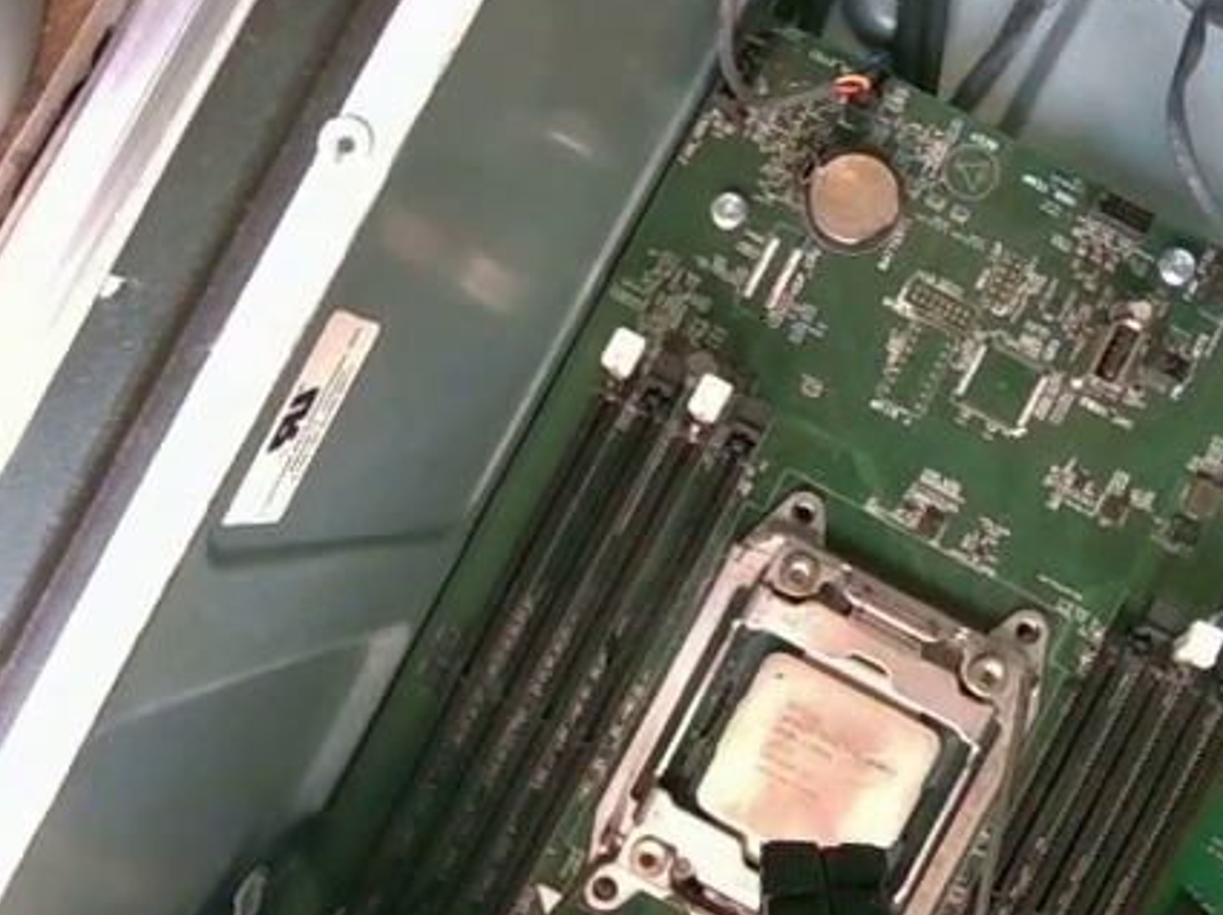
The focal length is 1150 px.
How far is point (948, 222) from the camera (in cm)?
25.6
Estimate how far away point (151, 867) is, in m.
0.182
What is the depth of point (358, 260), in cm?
11.1
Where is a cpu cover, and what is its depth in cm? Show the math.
Position in the image: (876, 605)
Endpoints: (663, 681), (973, 845)
Size in the image = √((973 - 663)² + (845 - 681)²) = 351 px
True size ≈ 7.7 cm
Distance from the camera = focal length × true size / size in the image = 1150 × 7.7 / 351 = 25.2 cm
